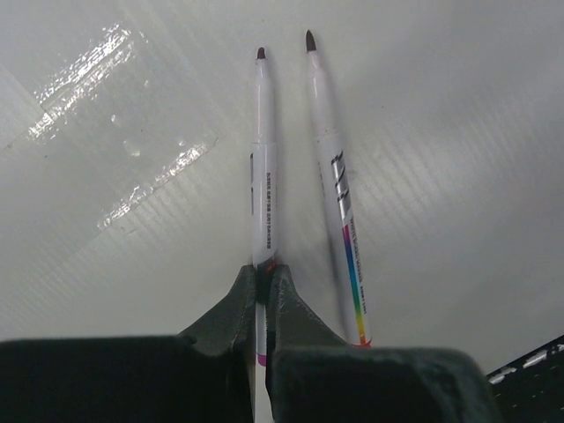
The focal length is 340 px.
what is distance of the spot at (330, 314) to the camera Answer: about 15.4 cm
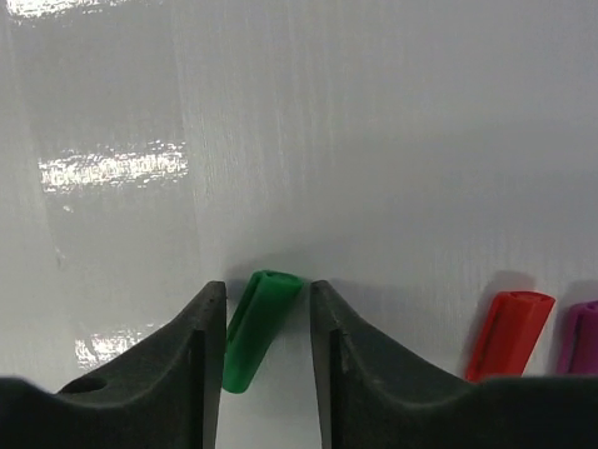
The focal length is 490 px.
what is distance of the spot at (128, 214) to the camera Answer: about 14.9 cm
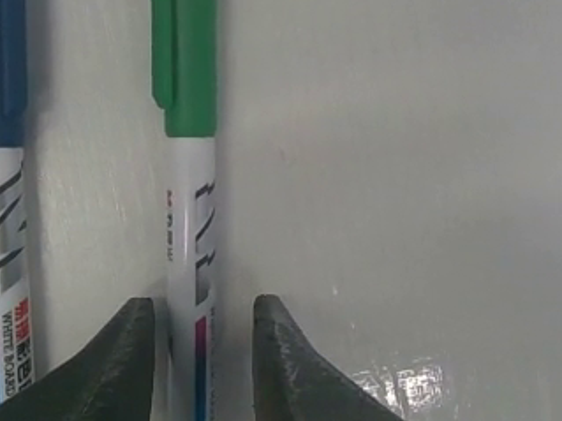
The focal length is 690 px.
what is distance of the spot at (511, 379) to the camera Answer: about 16.2 cm
